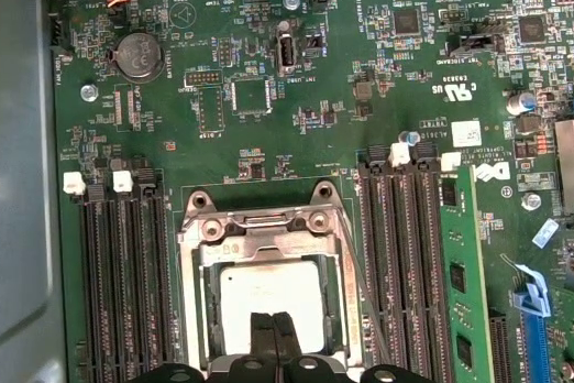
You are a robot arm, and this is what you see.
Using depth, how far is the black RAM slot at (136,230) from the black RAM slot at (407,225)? Roughly 0.12 m.
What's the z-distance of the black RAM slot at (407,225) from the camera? Roughly 0.19 m.
